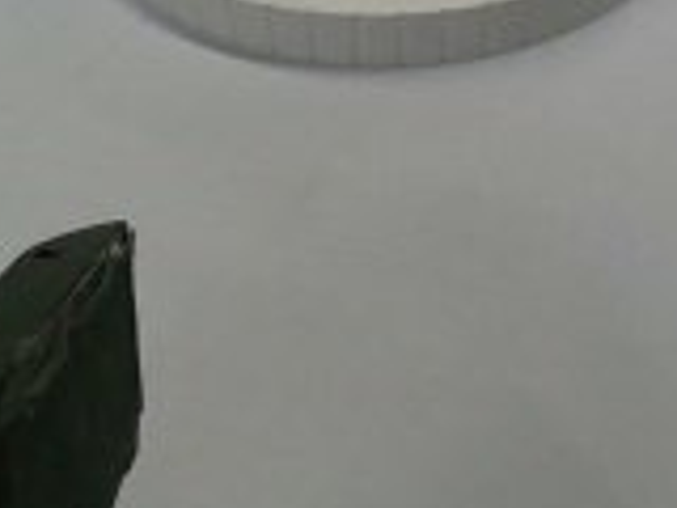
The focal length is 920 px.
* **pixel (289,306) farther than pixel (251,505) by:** 0.024 m
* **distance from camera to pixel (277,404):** 0.167 m
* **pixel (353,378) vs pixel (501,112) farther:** pixel (501,112)
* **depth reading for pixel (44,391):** 0.074 m
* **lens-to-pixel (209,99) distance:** 0.215 m
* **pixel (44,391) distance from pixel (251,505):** 0.088 m
